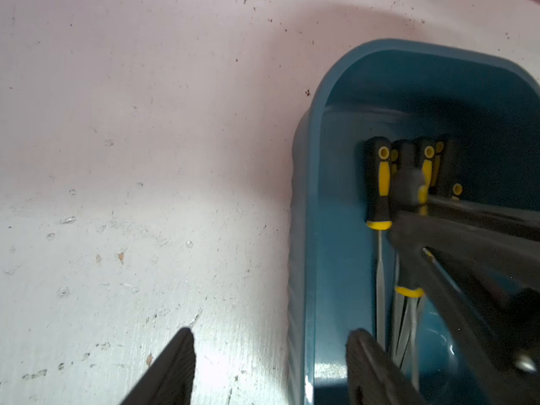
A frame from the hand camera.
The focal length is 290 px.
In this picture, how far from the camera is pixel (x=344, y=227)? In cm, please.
20.9cm.
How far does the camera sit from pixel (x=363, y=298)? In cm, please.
21.4cm.
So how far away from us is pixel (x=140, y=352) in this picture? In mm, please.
181mm.
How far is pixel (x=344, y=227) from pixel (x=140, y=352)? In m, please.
0.152m.
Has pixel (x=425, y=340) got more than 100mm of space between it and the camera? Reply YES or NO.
YES.
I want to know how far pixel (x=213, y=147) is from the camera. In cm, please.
18.5cm.
